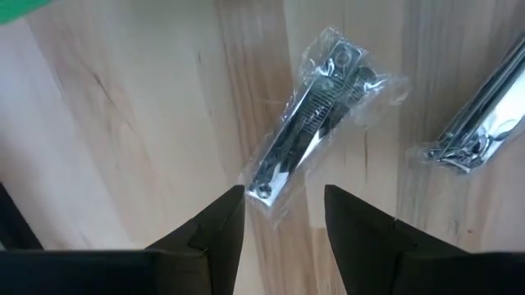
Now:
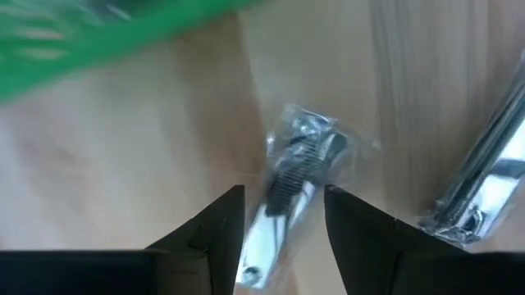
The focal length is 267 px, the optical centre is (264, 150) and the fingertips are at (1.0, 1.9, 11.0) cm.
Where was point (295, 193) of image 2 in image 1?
[318, 121]
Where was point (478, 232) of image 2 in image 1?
[484, 154]
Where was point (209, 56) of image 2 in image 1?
out of view
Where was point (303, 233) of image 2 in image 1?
[321, 158]
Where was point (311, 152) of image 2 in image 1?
[340, 77]
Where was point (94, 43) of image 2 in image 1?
out of view
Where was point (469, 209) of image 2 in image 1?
[476, 135]
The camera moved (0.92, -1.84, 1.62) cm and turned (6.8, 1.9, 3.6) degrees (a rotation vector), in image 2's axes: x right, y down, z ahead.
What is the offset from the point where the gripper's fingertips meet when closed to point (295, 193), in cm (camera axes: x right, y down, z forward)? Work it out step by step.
Same point in image 1: (318, 121)
Lens distortion: small
With the camera's turn undone = (318, 121) rotated by (-6.8, -1.9, -3.6) degrees = (308, 150)
Shift in y = 150 − 193 = -43 px
Pixels from centre = 150 − 150 = 0 px
Depth = (focal length × move down − pixels from centre × move ahead) ÷ shift = (267 × (-1.84) − 0 × 1.62) ÷ (-43) = (-491.28 − 0) ÷ (-43) = -491.28 ÷ (-43) = 11.4 cm
Right of the camera = (x − centre x) × depth ÷ focal length = (295 − 264) × 11.4 ÷ 267 = 1.3 cm
Down from the camera = (y − centre y) × depth ÷ focal length = (193 − 150) × 11.4 ÷ 267 = 1.8 cm
From the fingertips = (right, down, depth) − fingertips = (1.3, 1.8, 11.4) − (1.0, 1.9, 11.0) = (0.3, -0.1, 0.4) cm
Between the fingers? yes
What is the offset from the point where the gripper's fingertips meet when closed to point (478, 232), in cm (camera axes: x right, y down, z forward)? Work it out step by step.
Same point in image 1: (484, 154)
Lens distortion: small
With the camera's turn undone = (484, 154) rotated by (-6.8, -1.9, -3.6) degrees = (472, 172)
Shift in y = 172 − 232 = -60 px
Pixels from centre = 172 − 150 = 22 px
Depth = (focal length × move down − pixels from centre × move ahead) ÷ shift = (267 × (-1.84) − 22 × 1.62) ÷ (-60) = (-491.28 − 35.64) ÷ (-60) = -526.92 ÷ (-60) = 8.8 cm
Right of the camera ≈ 7.2 cm
Down from the camera ≈ 2.8 cm
From the fingertips = (right, down, depth) − fingertips = (7.2, 2.8, 8.8) − (1.0, 1.9, 11.0) = (6.2, 0.9, -2.2) cm
Between the fingers? no
